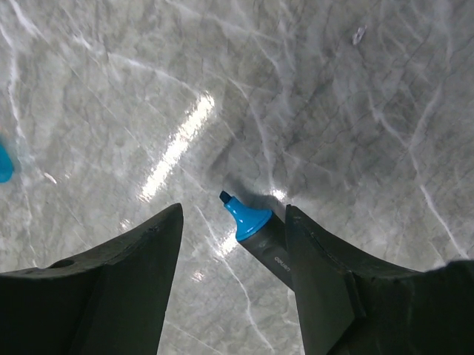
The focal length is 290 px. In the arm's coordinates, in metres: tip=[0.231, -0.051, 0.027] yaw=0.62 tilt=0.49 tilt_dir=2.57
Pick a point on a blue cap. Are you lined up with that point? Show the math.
Blue cap: at (250, 220)
Spot straight below the gripper: (236, 203)
Error right in the image: about 0.008 m
Error up in the image: about -0.008 m
Image right, in the arm's axes = (cos(yaw), sin(yaw)) = (cos(0.62), sin(0.62)) = (0.814, 0.581)
Image up, in the arm's axes = (-sin(yaw), cos(yaw)) = (-0.581, 0.814)
Move = error right * image right + error up * image up = 0.008 * (0.814, 0.581) + (-0.008) * (-0.581, 0.814) = (0.011, -0.002) m
Target = tip + move = (0.231, -0.051) + (0.011, -0.002) = (0.242, -0.053) m
Length of the move = sqrt(0.011^2 + (-0.002)^2) = 0.011 m
Lined up (within 0.02 m)? 0.011 < 0.02, so yes
